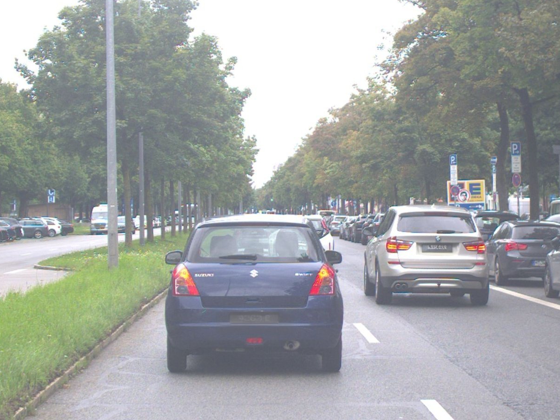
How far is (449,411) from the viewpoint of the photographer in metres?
12.1

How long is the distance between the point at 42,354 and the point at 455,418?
11.2ft

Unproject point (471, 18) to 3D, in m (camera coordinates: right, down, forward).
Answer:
(4.94, -4.91, 41.08)

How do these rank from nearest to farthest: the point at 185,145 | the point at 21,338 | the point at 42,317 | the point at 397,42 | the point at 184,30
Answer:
the point at 21,338, the point at 42,317, the point at 184,30, the point at 397,42, the point at 185,145

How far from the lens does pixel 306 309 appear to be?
555 inches

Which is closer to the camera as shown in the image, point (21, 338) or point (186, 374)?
point (21, 338)

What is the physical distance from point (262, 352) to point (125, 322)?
5258mm

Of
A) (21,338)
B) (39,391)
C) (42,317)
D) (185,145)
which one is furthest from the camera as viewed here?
(185,145)

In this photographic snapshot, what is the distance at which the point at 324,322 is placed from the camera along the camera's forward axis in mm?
14031

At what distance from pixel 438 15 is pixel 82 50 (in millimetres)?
11578

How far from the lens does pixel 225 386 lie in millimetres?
13807

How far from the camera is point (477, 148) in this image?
2802 inches

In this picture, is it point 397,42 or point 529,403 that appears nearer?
point 529,403

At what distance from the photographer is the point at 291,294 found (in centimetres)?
1407

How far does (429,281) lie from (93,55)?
88.8 ft

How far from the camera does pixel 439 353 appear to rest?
17.3 metres

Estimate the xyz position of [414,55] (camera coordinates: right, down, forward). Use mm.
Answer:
(4707, -5361, 55925)

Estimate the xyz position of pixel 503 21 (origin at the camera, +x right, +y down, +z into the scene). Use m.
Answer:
(5.30, -4.46, 37.95)

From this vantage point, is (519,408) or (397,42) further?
(397,42)

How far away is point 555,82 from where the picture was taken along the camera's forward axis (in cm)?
3939

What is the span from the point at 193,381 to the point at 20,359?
2.51m

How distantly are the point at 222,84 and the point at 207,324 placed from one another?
127 ft

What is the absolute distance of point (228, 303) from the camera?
1406cm
